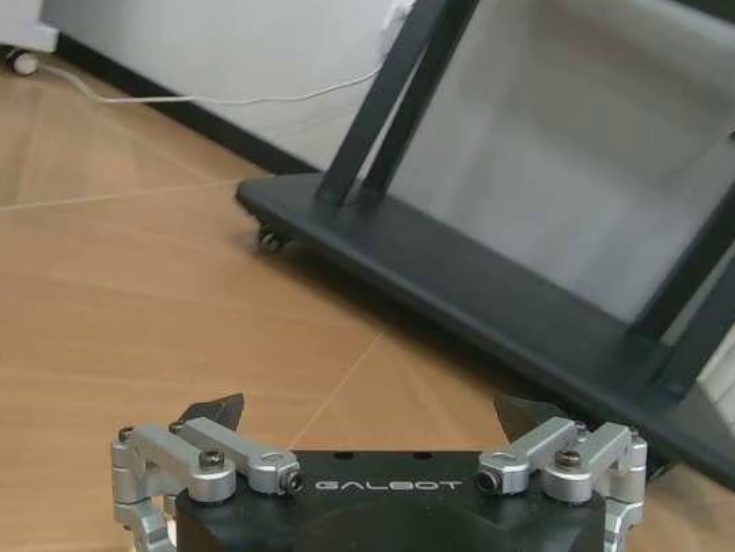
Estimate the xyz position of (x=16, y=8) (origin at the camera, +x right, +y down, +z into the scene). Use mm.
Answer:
(-600, -458, 884)

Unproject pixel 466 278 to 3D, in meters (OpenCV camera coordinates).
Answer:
(0.139, 0.003, 0.757)

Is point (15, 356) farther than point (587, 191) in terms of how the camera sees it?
No

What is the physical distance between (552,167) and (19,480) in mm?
929

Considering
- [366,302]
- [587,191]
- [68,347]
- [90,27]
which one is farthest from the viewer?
[90,27]

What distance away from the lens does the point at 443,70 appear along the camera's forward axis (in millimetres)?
907

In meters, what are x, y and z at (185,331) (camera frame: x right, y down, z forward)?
(-0.172, 0.052, 0.494)

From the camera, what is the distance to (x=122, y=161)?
0.817 meters

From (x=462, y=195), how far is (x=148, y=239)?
2.023ft

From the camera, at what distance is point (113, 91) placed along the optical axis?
1159mm

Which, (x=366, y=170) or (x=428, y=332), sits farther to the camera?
(x=366, y=170)

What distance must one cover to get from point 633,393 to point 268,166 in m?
0.811

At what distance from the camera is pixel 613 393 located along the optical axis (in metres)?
0.601

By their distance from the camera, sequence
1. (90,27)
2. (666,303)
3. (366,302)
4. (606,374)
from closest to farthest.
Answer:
(606,374) → (366,302) → (666,303) → (90,27)

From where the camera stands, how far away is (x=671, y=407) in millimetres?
642

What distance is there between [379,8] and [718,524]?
955 mm

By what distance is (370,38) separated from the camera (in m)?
1.022

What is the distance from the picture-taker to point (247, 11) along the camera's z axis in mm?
1078

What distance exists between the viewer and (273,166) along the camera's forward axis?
1125 millimetres

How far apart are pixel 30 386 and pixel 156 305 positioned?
167 mm

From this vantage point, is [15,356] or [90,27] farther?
[90,27]

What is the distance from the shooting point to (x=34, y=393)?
13.72 inches

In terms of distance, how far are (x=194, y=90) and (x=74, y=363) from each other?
909 millimetres
